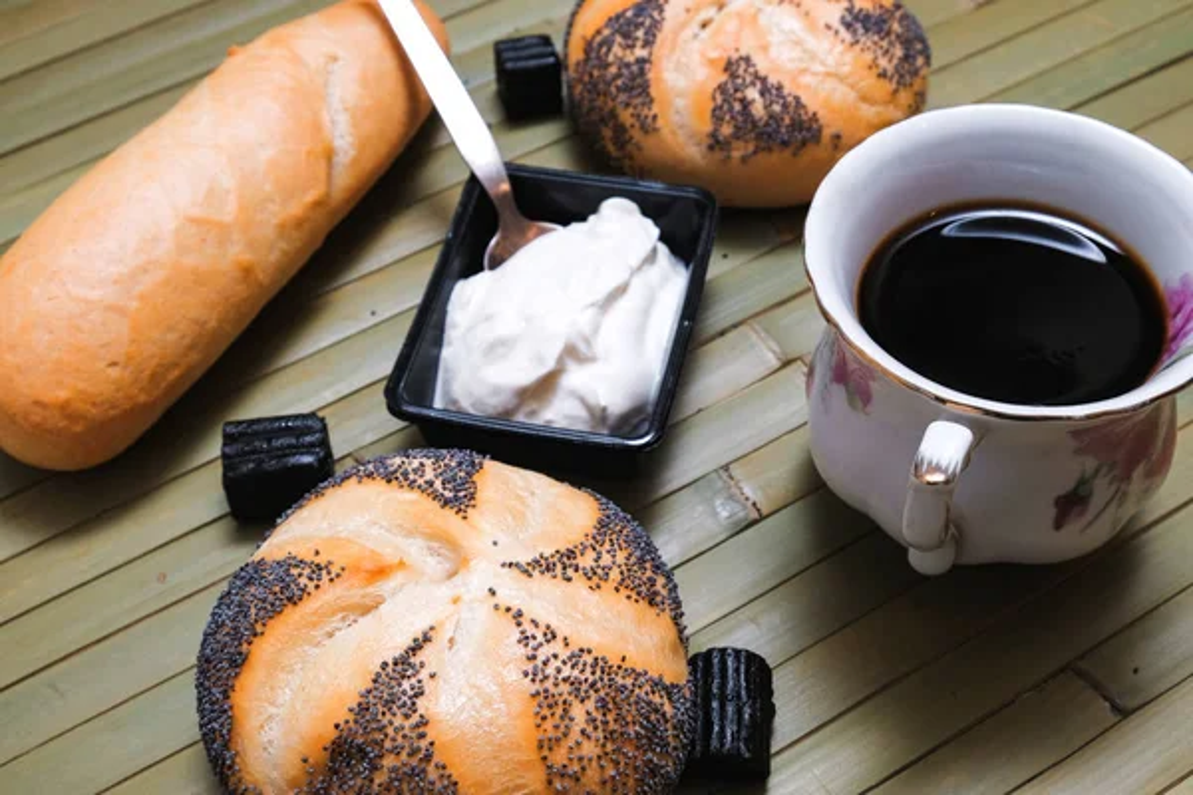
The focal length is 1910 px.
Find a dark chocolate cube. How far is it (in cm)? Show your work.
Position in the image: (730, 714)
Opposite edges: (730, 648), (732, 778)
Size in pixels = √((732 - 730)² + (778 - 648)²) = 130 px
True size ≈ 2.9 cm
Depth = focal length · true size / size in pixels = 1910 · 2.9 / 130 = 42.6 cm
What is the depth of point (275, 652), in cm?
40.3
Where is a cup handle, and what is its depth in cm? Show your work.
Position in the image: (935, 497)
Opposite edges: (923, 573), (947, 422)
Size in pixels = √((947 - 923)² + (573 - 422)²) = 153 px
True size ≈ 3.1 cm
Depth = focal length · true size / size in pixels = 1910 · 3.1 / 153 = 38.7 cm
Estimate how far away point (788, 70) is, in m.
0.499
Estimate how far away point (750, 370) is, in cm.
49.4
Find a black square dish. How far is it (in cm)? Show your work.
Position in the image: (466, 261)
Opposite edges: (446, 444), (657, 185)
Size in pixels = √((657 - 446)² + (444 - 185)²) = 334 px
True size ≈ 8.3 cm
Depth = focal length · true size / size in pixels = 1910 · 8.3 / 334 = 47.5 cm
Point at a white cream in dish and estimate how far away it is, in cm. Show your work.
Position in the image: (567, 326)
Opposite edges: (438, 406), (677, 259)
Size in pixels = √((677 - 438)² + (406 - 259)²) = 281 px
True size ≈ 6.8 cm
Depth = focal length · true size / size in pixels = 1910 · 6.8 / 281 = 46.2 cm
